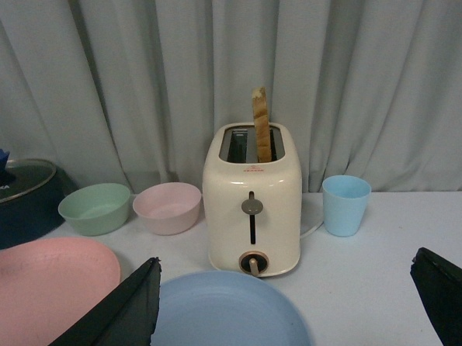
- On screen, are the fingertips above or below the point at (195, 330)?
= above
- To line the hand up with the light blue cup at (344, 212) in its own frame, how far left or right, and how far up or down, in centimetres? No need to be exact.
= right 14, then down 20
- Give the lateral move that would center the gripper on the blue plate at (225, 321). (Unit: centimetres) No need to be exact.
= left 4
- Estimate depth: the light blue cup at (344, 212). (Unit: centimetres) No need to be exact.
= 48
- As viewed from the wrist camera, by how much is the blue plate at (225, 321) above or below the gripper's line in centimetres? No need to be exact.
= down 25
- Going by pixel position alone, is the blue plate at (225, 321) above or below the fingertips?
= below
